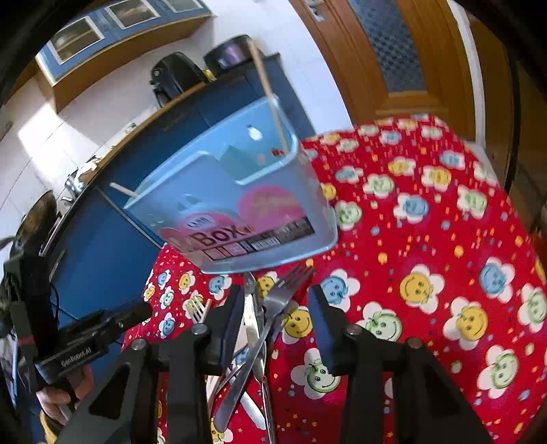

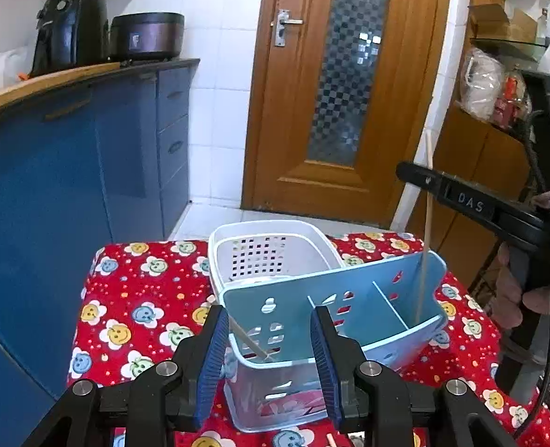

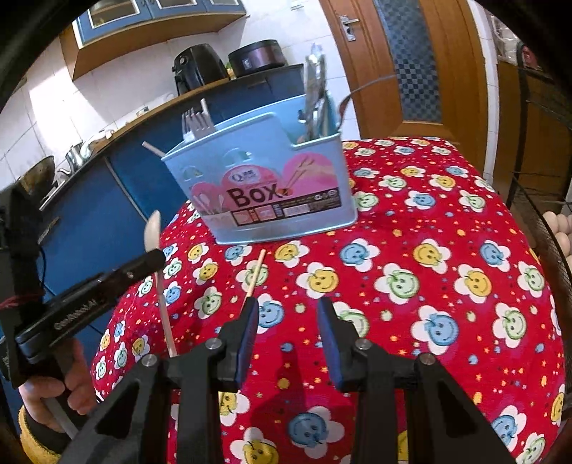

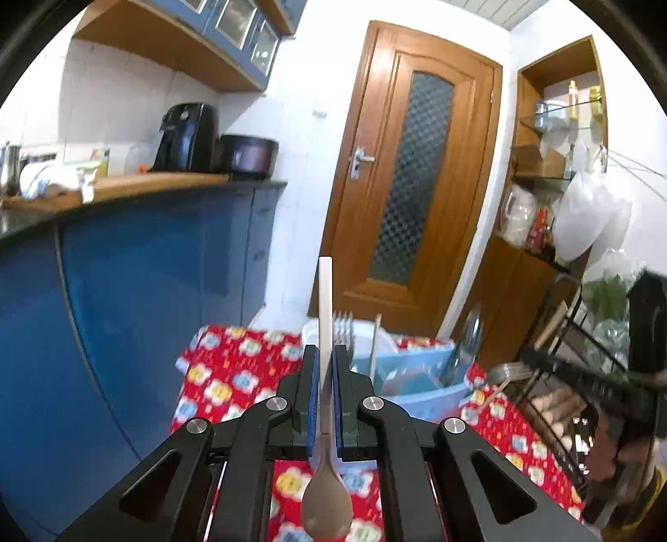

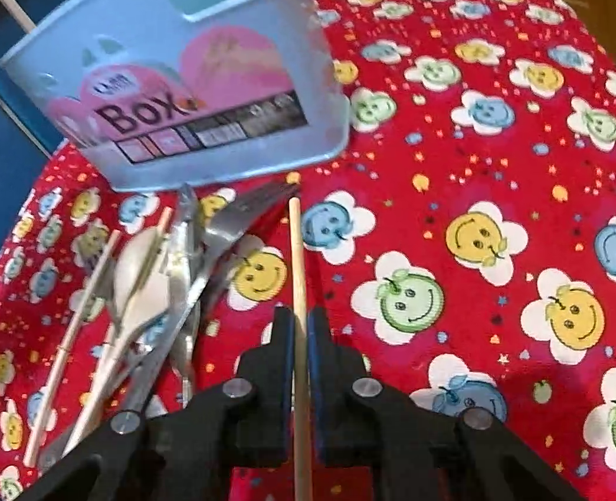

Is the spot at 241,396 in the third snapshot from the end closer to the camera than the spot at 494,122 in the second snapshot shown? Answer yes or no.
Yes.
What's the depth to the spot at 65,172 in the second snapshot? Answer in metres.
About 0.495 m.
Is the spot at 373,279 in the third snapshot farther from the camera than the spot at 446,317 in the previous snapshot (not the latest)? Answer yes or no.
No.
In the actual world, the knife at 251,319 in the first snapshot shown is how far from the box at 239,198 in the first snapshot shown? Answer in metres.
About 0.112 m.
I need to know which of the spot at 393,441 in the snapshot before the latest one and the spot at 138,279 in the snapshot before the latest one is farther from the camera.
The spot at 138,279 in the snapshot before the latest one.
